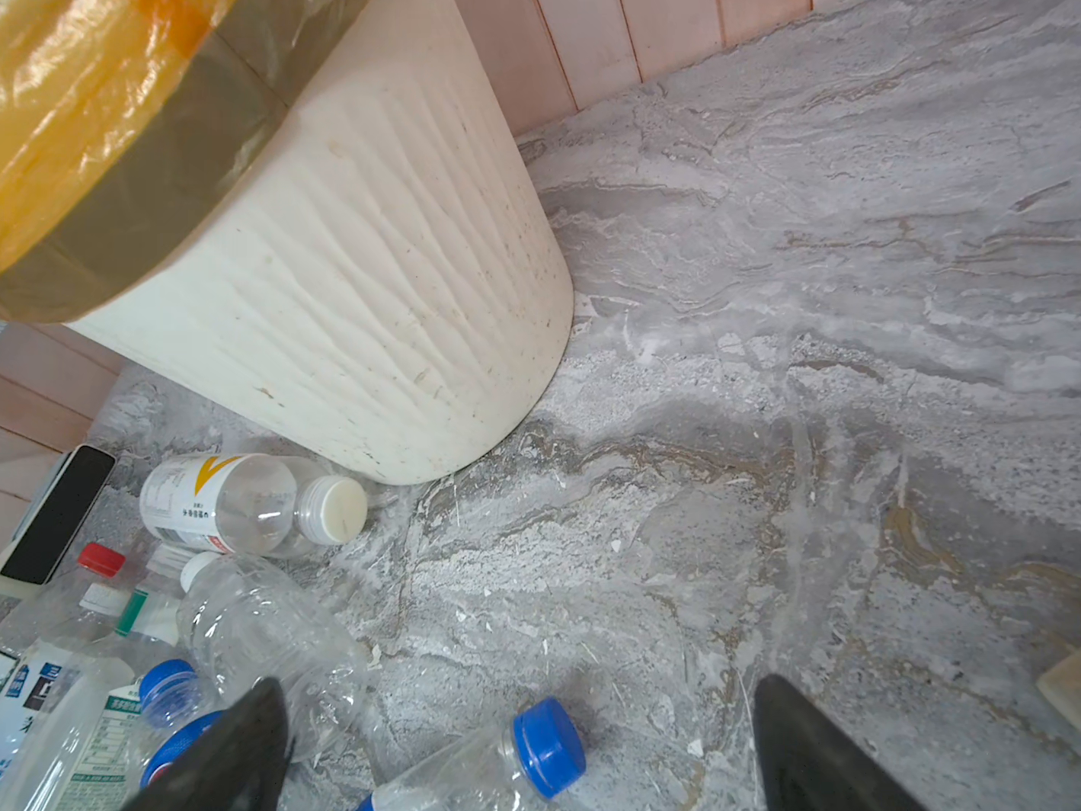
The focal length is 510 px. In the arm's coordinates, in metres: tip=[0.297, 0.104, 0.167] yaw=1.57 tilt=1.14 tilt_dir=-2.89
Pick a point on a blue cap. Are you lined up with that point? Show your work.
Blue cap: pixel (550, 748)
Going straight down, the gripper lands at: (692, 750)
Error right in the picture: about -0.047 m
Error up in the picture: about 0.001 m
Picture right, in the arm's axes = (cos(yaw), sin(yaw)) = (cos(1.57), sin(1.57)) = (0.001, 1.000)
Picture up, in the arm's axes = (-sin(yaw), cos(yaw)) = (-1.000, 0.001)
Move = error right * picture right + error up * picture up = -0.047 * (0.001, 1.000) + 0.001 * (-1.000, 0.001) = (-0.001, -0.047) m
Target = tip + move = (0.297, 0.104) + (-0.001, -0.047) = (0.296, 0.057) m
Distance to move = sqrt((-0.001)^2 + (-0.047)^2) = 0.047 m
Lined up (within 0.02 m)? 0.047 >= 0.02, so no
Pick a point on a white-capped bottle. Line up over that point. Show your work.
White-capped bottle: pixel (215, 503)
Going straight down, the gripper lands at: (692, 750)
Error right in the picture: about -0.263 m
Error up in the picture: about 0.134 m
Picture right, in the arm's axes = (cos(yaw), sin(yaw)) = (cos(1.57), sin(1.57)) = (0.001, 1.000)
Picture up, in the arm's axes = (-sin(yaw), cos(yaw)) = (-1.000, 0.001)
Move = error right * picture right + error up * picture up = -0.263 * (0.001, 1.000) + 0.134 * (-1.000, 0.001) = (-0.134, -0.263) m
Target = tip + move = (0.297, 0.104) + (-0.134, -0.263) = (0.163, -0.159) m
Distance to move = sqrt((-0.134)^2 + (-0.263)^2) = 0.295 m
Lined up already (within 0.02 m)? 0.295 >= 0.02, so no
